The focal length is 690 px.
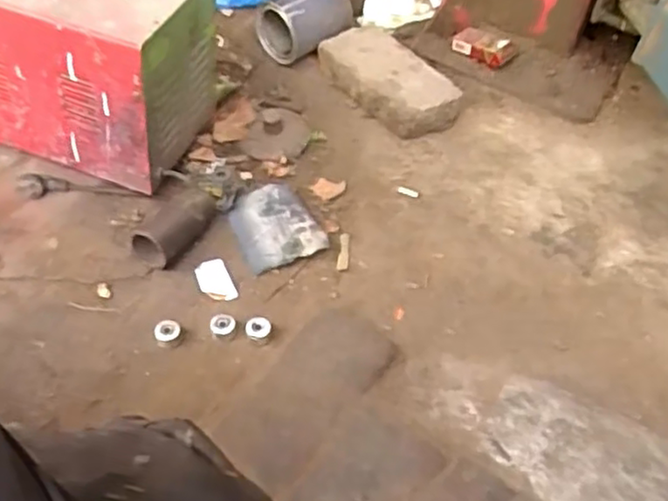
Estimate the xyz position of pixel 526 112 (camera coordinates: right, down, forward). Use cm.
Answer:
(30.8, -22.1, 110.3)

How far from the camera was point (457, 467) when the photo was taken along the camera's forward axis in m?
0.77

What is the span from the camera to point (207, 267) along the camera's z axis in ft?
3.08

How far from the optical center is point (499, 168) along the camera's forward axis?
40.75 inches

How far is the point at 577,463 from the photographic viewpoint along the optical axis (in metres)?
0.76

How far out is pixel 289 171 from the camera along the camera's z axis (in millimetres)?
1079

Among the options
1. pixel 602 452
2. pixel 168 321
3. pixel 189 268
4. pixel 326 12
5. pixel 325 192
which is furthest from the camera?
pixel 326 12

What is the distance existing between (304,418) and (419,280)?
10.32 inches

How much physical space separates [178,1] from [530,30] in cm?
61.4

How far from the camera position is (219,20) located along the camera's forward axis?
124.3cm

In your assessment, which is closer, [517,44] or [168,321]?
[168,321]

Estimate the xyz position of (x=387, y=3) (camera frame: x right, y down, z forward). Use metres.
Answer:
(0.097, -0.451, 1.268)

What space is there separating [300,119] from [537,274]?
446mm

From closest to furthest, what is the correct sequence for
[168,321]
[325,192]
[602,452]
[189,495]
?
[189,495]
[602,452]
[168,321]
[325,192]

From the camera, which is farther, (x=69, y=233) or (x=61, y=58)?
(x=69, y=233)

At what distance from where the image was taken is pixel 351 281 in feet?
3.09

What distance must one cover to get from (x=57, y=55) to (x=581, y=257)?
723 mm

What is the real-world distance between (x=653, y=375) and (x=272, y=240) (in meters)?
0.52

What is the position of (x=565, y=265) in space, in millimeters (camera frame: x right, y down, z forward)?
(317, 21, 946)

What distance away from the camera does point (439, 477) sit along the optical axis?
0.76 meters

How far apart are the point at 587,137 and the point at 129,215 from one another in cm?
69.6

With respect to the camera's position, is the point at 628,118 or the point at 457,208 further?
the point at 628,118

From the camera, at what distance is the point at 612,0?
3.258ft
